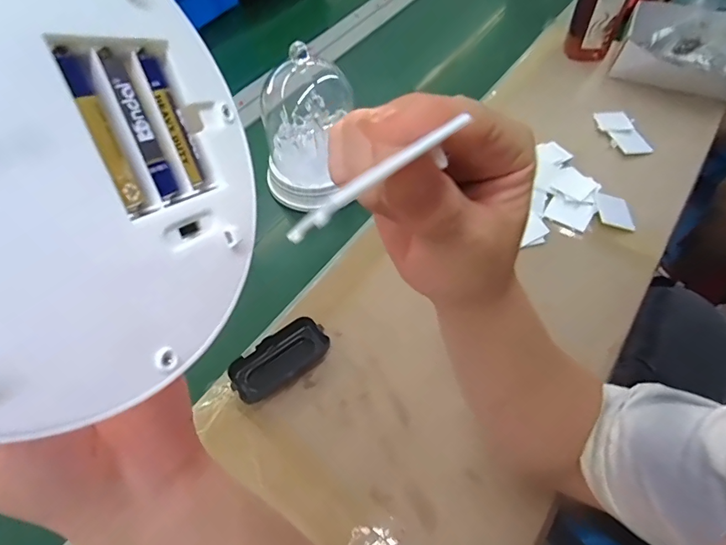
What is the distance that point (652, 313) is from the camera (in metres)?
0.541

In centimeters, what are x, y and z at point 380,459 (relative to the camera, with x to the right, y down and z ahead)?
(1.6, 18.2, 43.4)

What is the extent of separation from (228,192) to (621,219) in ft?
1.859

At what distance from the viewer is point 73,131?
0.122 metres

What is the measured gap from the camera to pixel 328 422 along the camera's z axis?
45.9 cm

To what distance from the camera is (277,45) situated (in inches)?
46.36

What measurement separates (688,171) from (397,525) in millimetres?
632

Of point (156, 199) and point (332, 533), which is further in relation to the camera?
point (332, 533)

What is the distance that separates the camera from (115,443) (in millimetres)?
172

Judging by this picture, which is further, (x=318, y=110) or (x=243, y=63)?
(x=243, y=63)

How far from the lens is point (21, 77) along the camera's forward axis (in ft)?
0.368

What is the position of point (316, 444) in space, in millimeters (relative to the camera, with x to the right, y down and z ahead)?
(-48, 173, 446)

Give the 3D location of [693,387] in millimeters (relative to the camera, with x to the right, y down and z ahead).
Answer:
(374, 130, 514)

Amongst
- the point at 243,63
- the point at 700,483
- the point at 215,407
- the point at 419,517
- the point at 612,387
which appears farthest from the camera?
the point at 243,63

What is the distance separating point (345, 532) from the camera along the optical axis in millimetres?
401

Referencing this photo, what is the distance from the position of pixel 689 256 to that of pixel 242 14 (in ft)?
4.043

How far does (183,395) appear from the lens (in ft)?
0.647

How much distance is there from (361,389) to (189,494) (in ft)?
0.964

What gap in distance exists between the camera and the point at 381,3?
99.7 centimetres

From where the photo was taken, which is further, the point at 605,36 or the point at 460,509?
the point at 605,36

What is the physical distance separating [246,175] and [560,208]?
52.5cm

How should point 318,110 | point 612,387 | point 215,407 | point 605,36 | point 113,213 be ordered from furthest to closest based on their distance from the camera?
point 605,36 > point 318,110 > point 215,407 > point 612,387 > point 113,213

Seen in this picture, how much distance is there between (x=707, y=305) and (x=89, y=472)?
641mm
